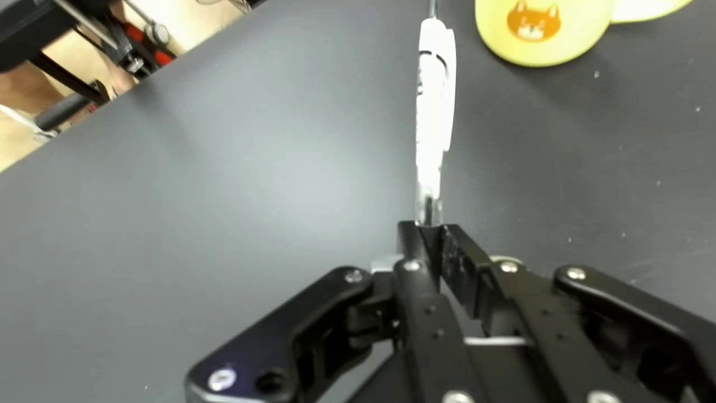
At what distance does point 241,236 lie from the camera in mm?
288

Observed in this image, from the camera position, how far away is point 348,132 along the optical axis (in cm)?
29.4

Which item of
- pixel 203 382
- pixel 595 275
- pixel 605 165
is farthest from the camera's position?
pixel 605 165

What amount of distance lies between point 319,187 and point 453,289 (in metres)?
0.154

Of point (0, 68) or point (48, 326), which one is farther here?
point (0, 68)

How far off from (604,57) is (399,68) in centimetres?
13.6

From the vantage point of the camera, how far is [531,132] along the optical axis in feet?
0.877

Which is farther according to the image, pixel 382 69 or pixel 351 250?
pixel 382 69

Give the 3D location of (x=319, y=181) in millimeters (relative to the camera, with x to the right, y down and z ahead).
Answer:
(-28, -16, 288)

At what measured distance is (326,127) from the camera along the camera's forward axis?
0.981ft

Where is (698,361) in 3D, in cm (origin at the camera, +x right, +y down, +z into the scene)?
(7.4, 3.5, 9.0)

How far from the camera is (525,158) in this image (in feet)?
0.863

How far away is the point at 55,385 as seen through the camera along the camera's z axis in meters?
0.286

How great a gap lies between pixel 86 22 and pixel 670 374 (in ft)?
1.360

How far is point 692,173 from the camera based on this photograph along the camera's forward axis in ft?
0.788

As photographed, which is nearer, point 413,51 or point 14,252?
point 413,51

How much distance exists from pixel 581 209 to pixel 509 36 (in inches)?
4.56

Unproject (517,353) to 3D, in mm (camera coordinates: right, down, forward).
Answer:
(35, 34, 92)

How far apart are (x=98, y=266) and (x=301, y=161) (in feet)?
0.564

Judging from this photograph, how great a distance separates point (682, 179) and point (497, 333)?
0.207 meters

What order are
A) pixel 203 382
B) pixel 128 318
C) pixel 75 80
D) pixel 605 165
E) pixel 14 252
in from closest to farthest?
1. pixel 203 382
2. pixel 605 165
3. pixel 128 318
4. pixel 14 252
5. pixel 75 80

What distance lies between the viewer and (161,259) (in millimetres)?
296

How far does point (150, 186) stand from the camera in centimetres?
31.7
